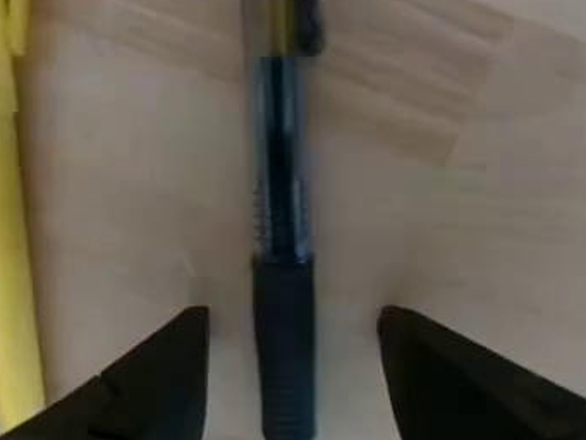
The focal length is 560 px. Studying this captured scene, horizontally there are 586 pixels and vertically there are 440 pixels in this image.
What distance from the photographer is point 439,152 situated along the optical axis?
0.322ft

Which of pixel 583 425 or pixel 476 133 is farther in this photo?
pixel 476 133

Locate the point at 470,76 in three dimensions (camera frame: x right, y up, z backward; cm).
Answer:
(2.9, 2.3, -9.4)

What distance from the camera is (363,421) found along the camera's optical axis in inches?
4.52

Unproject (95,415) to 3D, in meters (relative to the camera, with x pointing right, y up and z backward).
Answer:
(-0.023, -0.022, -0.061)

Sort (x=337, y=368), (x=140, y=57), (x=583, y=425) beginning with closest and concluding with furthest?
(x=583, y=425)
(x=140, y=57)
(x=337, y=368)

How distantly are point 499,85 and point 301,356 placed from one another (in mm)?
57

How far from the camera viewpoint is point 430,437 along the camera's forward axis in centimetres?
8.7

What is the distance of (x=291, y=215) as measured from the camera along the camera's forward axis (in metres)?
0.09

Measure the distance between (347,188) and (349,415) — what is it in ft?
0.16

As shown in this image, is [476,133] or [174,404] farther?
[476,133]

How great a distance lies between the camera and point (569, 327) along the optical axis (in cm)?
11.1

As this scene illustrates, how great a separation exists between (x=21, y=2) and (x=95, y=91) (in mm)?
17

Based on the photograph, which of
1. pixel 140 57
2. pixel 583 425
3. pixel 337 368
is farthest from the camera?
pixel 337 368

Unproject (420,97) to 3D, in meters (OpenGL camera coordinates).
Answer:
(0.021, 0.020, -0.095)

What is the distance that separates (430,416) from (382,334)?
0.02 metres

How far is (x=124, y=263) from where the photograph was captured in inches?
3.95

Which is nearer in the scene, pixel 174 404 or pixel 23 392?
pixel 174 404

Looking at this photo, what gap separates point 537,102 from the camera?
9.7cm

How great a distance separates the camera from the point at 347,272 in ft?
0.34

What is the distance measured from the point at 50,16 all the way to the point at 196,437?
72 mm

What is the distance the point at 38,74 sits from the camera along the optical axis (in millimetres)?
89
